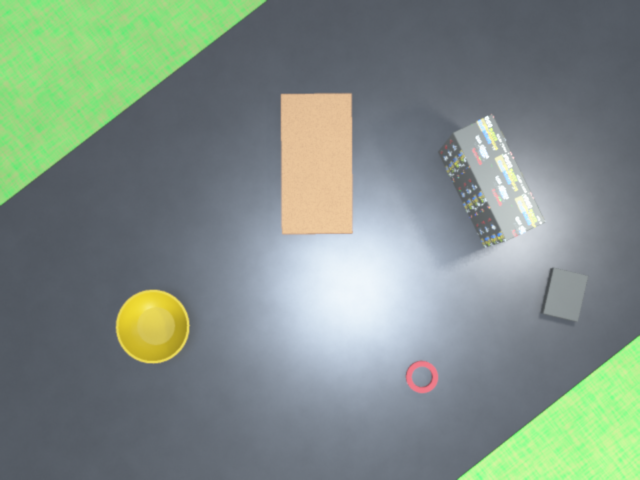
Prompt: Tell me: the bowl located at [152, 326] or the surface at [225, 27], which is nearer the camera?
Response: The bowl located at [152, 326]

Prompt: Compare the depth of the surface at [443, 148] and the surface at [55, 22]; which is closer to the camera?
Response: The surface at [443, 148]

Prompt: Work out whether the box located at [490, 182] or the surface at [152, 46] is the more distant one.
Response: The surface at [152, 46]

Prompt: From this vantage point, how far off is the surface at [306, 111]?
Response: Approx. 177 centimeters

